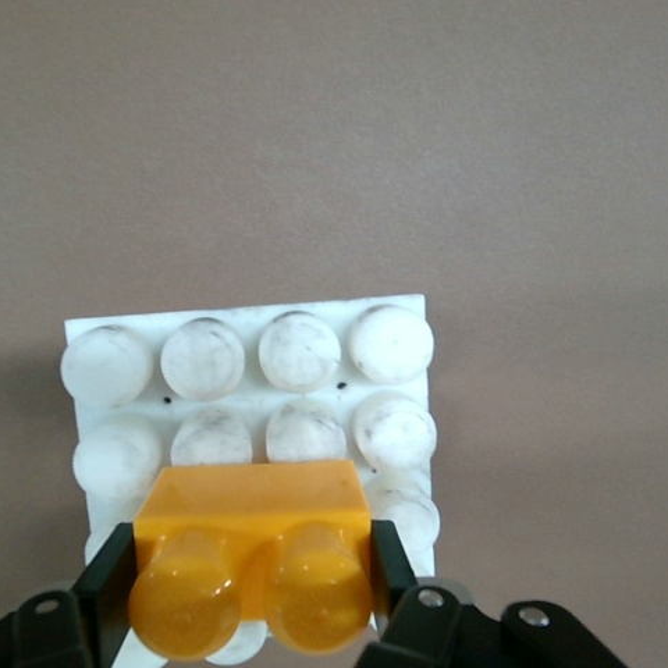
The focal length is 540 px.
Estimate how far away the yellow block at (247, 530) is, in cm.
15.0
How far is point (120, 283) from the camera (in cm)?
19.2
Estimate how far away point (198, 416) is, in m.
0.180
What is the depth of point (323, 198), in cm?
19.4
